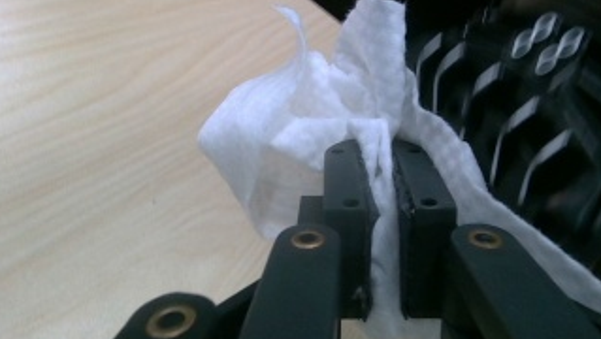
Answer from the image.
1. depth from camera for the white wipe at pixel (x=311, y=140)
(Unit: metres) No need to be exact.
The estimated depth of the white wipe at pixel (x=311, y=140) from the camera is 0.11 m.
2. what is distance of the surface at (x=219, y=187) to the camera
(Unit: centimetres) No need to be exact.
The surface at (x=219, y=187) lies at roughly 25 cm from the camera.
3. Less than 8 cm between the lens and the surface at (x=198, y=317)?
Yes
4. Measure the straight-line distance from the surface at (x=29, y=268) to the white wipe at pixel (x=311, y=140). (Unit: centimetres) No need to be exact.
Going straight from the surface at (x=29, y=268) to the white wipe at pixel (x=311, y=140) covers 15 cm.
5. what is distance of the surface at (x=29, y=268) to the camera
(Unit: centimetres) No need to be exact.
From the lens, the surface at (x=29, y=268) is about 18 cm away.
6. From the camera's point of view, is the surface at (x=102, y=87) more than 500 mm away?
No
